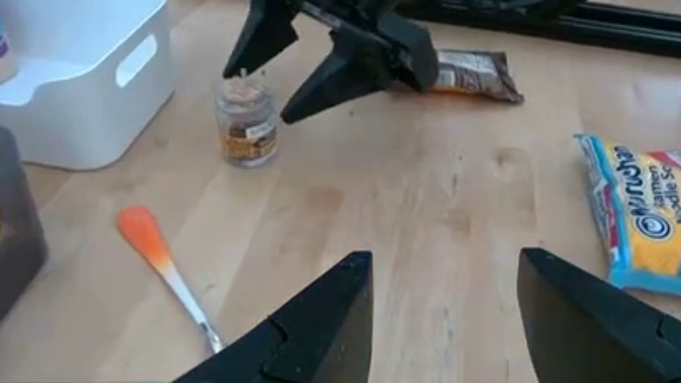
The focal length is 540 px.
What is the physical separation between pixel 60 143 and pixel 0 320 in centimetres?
12.2

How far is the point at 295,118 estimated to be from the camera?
36.7cm

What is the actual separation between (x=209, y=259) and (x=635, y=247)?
256 millimetres

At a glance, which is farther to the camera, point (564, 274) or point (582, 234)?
point (582, 234)

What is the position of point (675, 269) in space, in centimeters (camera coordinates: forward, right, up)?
(29.9, 19.7, -4.6)

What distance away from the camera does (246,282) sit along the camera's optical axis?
0.33m

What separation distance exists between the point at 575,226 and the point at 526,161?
70 mm

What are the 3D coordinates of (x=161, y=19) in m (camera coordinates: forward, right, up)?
(0.409, -0.132, 0.129)

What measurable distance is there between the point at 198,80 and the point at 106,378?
27.6cm

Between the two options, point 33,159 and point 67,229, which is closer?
point 67,229

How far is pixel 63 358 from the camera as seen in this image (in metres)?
0.29

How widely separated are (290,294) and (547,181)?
0.691ft

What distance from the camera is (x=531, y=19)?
0.55 meters

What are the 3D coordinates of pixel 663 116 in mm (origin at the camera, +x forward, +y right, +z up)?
(461, 295, 68)

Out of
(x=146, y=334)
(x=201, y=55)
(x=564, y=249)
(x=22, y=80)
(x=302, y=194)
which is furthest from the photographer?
(x=201, y=55)

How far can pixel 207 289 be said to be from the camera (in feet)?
1.06

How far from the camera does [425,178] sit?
1.297ft

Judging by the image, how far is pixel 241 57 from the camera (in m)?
0.40

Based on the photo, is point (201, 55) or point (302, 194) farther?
point (201, 55)

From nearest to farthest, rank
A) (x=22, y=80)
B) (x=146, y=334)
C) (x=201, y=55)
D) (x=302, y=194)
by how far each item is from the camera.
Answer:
(x=146, y=334), (x=302, y=194), (x=22, y=80), (x=201, y=55)

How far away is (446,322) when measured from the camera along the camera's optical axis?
307mm

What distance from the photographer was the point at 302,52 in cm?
52.1

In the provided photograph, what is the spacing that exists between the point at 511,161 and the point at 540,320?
337 millimetres
